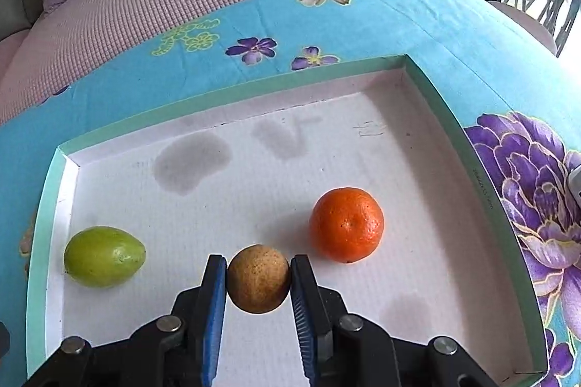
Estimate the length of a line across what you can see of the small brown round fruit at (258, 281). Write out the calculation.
Real size: about 2.8 cm
Edges: (258, 244), (258, 314)
Size in the image = 314 - 244 = 70 px
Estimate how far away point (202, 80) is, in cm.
27.3
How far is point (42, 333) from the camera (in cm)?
16.1
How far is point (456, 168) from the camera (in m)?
0.174
